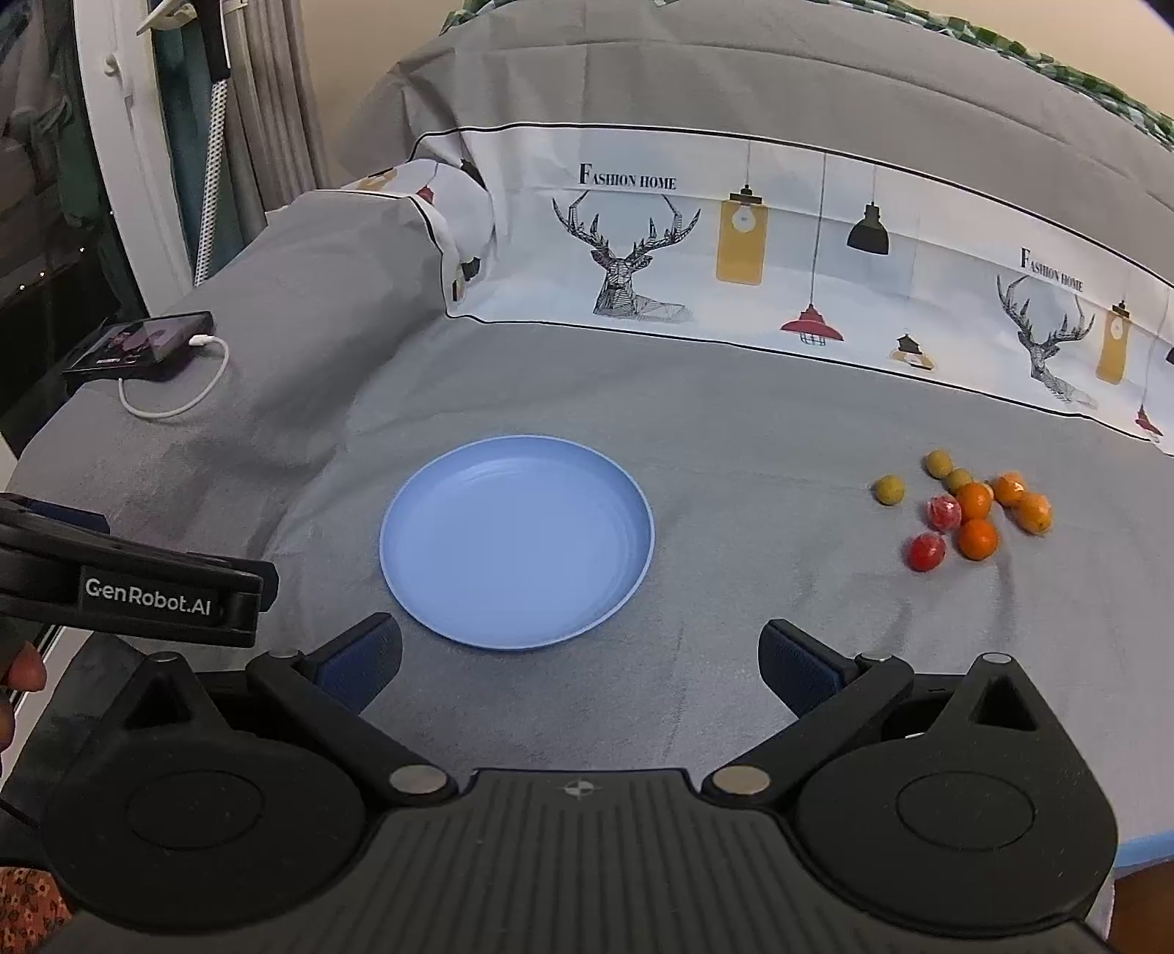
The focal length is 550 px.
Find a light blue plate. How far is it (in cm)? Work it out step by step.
Position in the image: (511, 541)
Edges: (379, 543), (653, 543)
Apparent span = 653 − 379 = 274 px
Actual span ≈ 20.1 cm
Depth = focal length × actual span / apparent span = 550 × 20.1 / 274 = 40.3 cm
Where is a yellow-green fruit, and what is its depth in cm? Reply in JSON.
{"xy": [890, 488], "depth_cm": 42.5}
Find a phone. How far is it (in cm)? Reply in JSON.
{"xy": [152, 349], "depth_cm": 32.0}
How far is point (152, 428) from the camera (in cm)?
29.6
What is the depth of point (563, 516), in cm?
42.5
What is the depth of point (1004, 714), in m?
0.066
